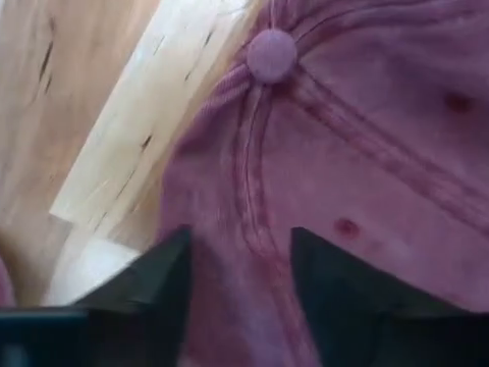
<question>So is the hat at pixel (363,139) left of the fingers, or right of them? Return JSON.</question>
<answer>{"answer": "right"}</answer>
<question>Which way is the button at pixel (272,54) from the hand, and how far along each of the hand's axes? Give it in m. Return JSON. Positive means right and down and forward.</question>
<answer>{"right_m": 0.008, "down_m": -0.059, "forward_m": 0.023}</answer>
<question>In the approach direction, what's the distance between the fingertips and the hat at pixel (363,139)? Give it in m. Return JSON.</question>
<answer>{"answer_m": 0.026}</answer>
